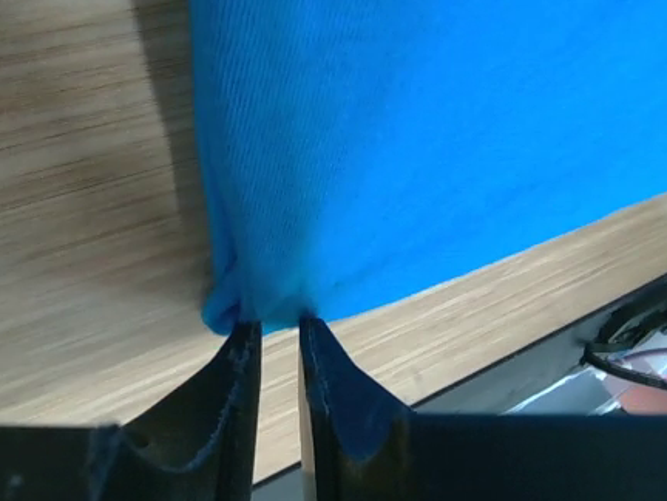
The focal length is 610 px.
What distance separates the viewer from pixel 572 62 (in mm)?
122

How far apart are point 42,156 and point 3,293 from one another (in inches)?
1.18

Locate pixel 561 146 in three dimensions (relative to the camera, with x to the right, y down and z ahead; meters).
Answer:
(0.053, -0.024, 0.145)

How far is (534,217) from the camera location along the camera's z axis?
0.546 ft

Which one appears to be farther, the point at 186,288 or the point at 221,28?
the point at 186,288

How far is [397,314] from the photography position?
0.677ft

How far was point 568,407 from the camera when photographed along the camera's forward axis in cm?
58.7

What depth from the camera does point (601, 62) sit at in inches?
5.04

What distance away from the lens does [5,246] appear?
0.09 meters

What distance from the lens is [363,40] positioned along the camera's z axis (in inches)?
3.54

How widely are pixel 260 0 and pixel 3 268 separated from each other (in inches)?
2.37

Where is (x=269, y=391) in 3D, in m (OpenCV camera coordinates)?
(-0.021, 0.046, 0.198)

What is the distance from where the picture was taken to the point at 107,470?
32 mm

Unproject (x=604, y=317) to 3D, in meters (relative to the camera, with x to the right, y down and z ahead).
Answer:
(0.171, 0.042, 0.392)

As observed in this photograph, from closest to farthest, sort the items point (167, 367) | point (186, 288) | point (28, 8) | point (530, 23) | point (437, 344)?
point (28, 8) < point (530, 23) < point (186, 288) < point (167, 367) < point (437, 344)

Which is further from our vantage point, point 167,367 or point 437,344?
point 437,344

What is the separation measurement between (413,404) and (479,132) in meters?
0.22

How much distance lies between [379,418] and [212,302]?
62 millimetres

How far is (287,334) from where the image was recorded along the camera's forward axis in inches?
6.81

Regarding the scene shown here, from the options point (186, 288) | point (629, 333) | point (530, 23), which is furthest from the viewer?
point (629, 333)

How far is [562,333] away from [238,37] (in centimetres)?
32.4

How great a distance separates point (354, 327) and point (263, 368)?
33mm

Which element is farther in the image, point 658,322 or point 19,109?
point 658,322
